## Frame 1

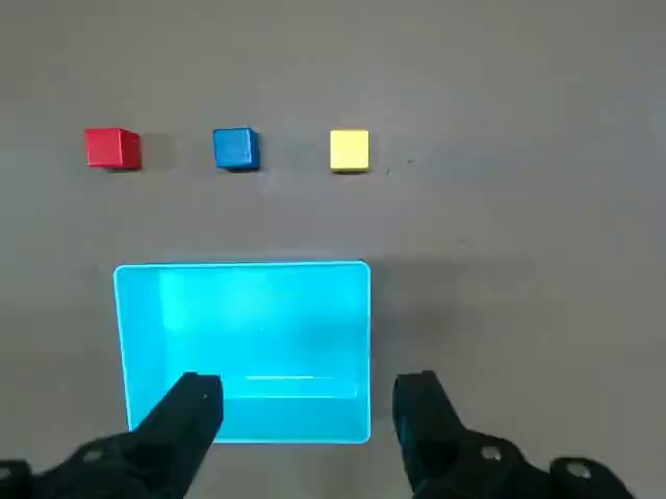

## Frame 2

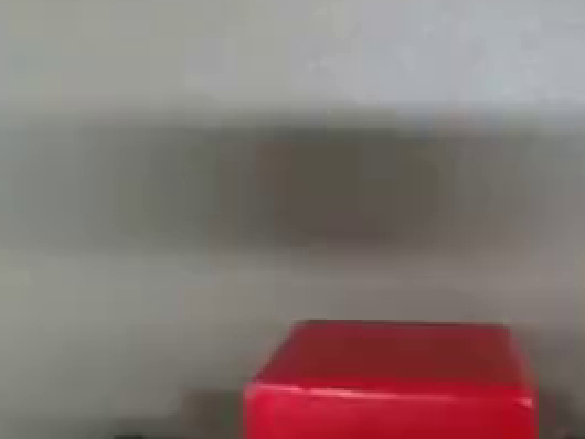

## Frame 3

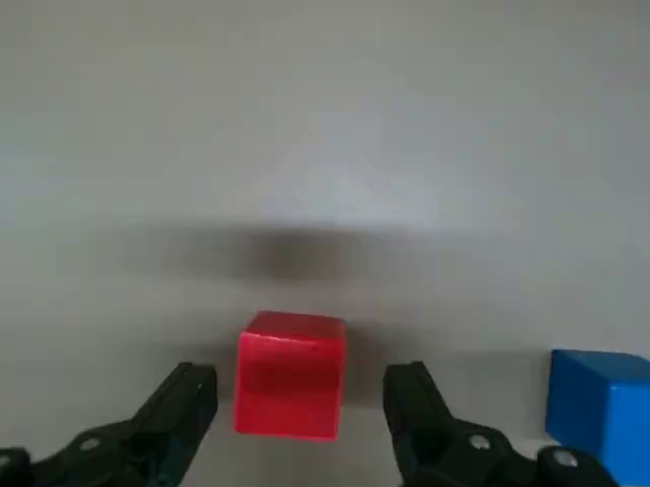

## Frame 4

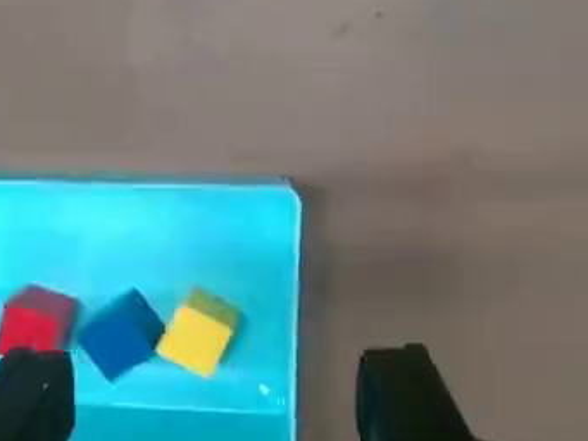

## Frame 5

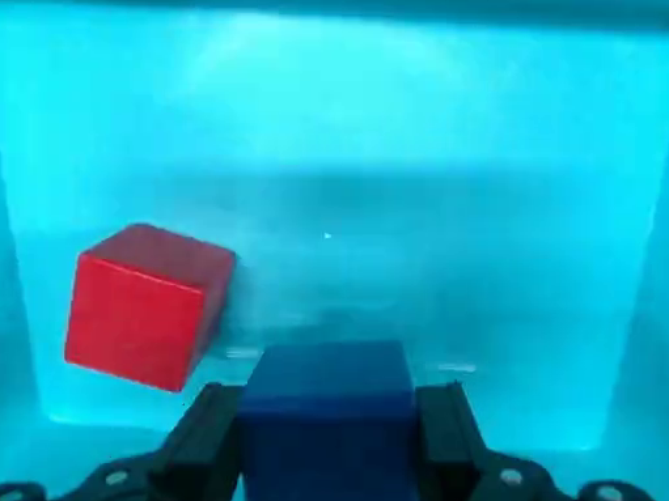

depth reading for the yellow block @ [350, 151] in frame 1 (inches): 20.5
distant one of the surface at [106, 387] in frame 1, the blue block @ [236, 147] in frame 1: surface at [106, 387] in frame 1
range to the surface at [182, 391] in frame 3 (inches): 4.6
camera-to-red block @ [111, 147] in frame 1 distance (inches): 20.8
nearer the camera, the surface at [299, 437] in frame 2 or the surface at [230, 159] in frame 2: surface at [299, 437] in frame 2
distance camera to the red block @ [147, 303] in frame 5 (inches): 7.8
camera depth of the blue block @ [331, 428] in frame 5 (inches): 4.8
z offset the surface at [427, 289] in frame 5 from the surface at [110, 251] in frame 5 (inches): 1.5
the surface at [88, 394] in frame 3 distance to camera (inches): 9.0
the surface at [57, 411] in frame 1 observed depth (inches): 25.1
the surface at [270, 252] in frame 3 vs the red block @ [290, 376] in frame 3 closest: red block @ [290, 376] in frame 3
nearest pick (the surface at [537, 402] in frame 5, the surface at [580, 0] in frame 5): surface at [580, 0] in frame 5
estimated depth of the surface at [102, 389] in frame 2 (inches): 7.8
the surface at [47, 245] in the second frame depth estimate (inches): 7.8
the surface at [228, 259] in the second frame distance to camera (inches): 7.5
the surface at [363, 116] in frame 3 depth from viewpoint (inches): 8.7
